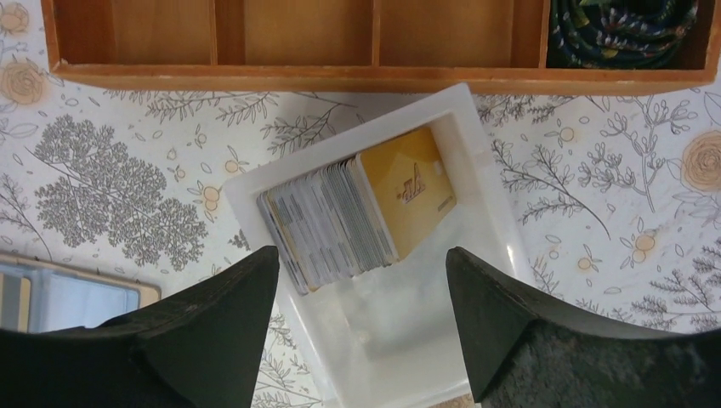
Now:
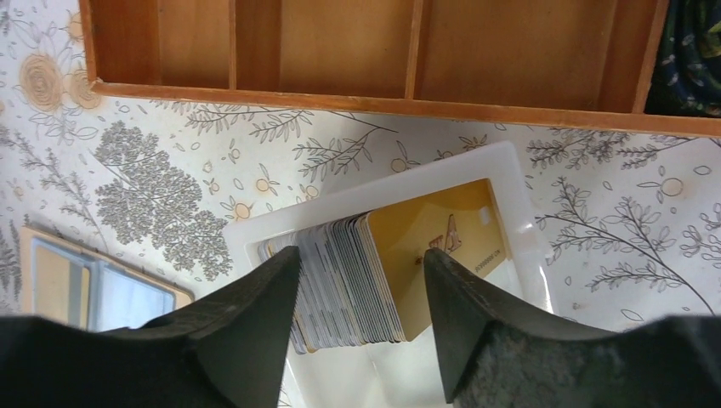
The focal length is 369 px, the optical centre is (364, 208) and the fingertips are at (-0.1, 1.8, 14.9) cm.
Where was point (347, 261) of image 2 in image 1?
[341, 199]
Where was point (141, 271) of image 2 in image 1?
[96, 273]
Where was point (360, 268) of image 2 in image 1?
[353, 204]
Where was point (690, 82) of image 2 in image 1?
[571, 45]
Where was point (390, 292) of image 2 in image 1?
[383, 220]
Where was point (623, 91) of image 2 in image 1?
[529, 56]
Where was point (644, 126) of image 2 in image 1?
[548, 77]
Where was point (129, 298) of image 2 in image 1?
[84, 302]
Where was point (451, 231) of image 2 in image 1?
[417, 176]
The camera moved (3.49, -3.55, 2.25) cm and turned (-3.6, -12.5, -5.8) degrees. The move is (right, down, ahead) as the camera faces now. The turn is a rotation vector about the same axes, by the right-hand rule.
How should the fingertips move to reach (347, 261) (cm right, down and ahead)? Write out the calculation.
In image 1: (341, 199)
Lens distortion: small
Corrected for the turn = (341, 199) rotated by (3.6, 12.5, 5.8) degrees = (424, 177)
Disparity in y = 177 - 261 = -84 px
Pixels from centre = 177 - 208 = -31 px
Depth = (focal length × move down - pixels from centre × move ahead) / disparity = (369 × (-3.55) - (-31) × 2.25) / (-84) = (-1309.95 - (-69.75)) / (-84) = -1240.2 / (-84) = 14.8 cm
Right of the camera = (x - centre x) × depth / focal length = (347 - 364) × 14.8 / 369 = -0.7 cm
Down from the camera = (y - centre y) × depth / focal length = (261 - 208) × 14.8 / 369 = 2.1 cm
Offset = (right, down, depth) - fingertips = (-0.7, 2.1, 14.8) - (-0.1, 1.8, 14.9) = (-0.6, 0.3, -0.1) cm
Would the fingertips close on that exact spot? yes
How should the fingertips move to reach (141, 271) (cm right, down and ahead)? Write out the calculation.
In image 1: (96, 273)
Lens distortion: small
Corrected for the turn = (96, 273) rotated by (3.6, 12.5, 5.8) degrees = (202, 223)
Disparity in x = 202 - 141 = 61 px
Pixels from centre = 202 - 364 = -162 px
Depth = (focal length × move right - pixels from centre × move ahead) / disparity = (369 × 3.49 - (-162) × 2.25) / 61 = (1287.81 - (-364.5)) / 61 = 1652.31 / 61 = 27.1 cm
Right of the camera ≈ -16.6 cm
Down from the camera ≈ 4.7 cm
Offset = (right, down, depth) - fingertips = (-16.6, 4.7, 27.1) - (-0.1, 1.8, 14.9) = (-16.5, 2.9, 12.2) cm
Would the fingertips close on that exact spot? no
